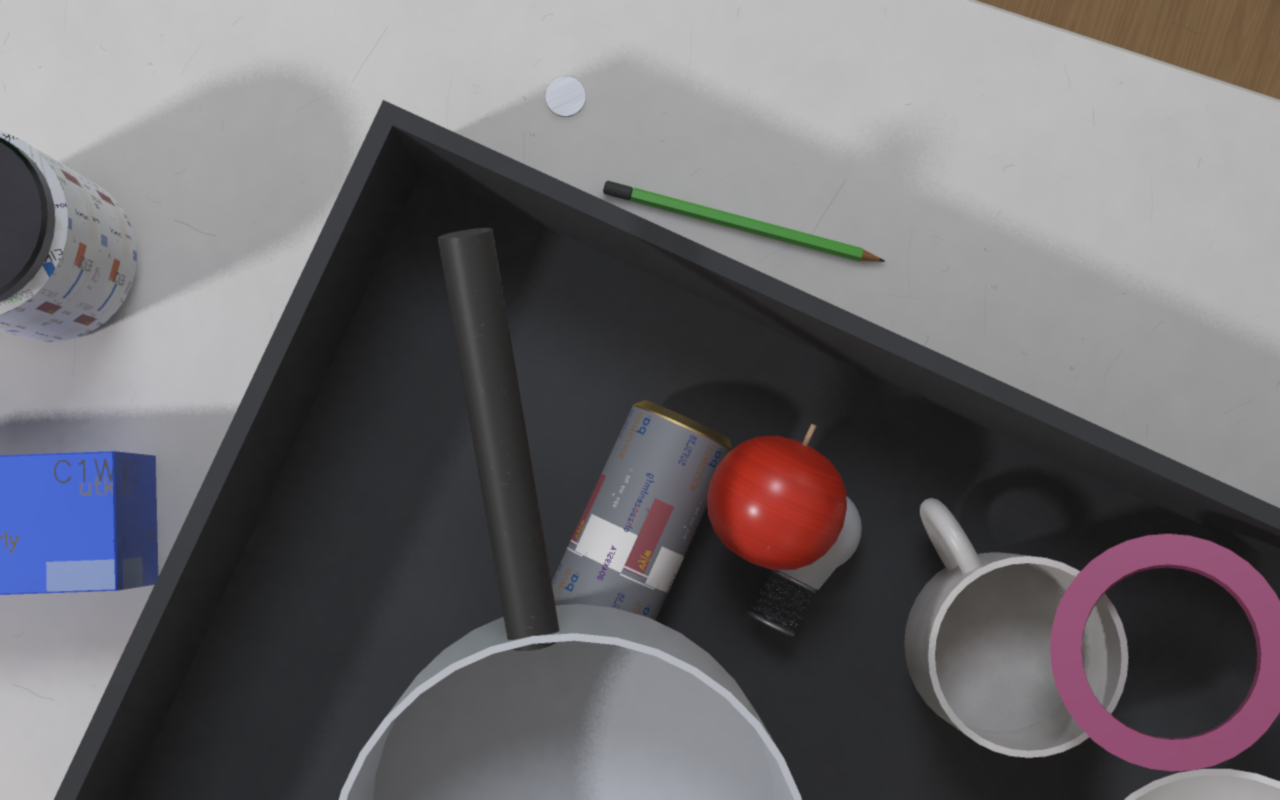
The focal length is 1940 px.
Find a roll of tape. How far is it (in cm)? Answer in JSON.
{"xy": [1203, 563], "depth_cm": 84.7}
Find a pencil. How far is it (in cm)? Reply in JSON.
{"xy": [738, 222], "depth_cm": 96.8}
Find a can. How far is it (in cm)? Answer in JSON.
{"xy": [641, 513], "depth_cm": 91.1}
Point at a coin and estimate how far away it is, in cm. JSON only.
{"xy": [565, 96], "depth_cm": 97.6}
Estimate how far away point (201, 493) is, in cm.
84.8
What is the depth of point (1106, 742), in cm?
84.6
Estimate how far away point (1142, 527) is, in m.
0.963
